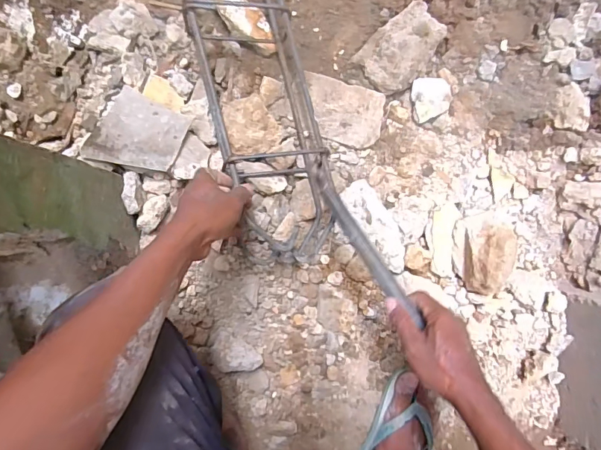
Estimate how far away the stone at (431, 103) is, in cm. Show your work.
Edges: (422, 77), (422, 124)
Physical size ~ 7.2 cm
Apparent size = 124 - 77 = 47 px
Focal length ~ 420 px
Depth = focal length * physical size / apparent size = 420 * 7.2 / 47 = 64.3 cm
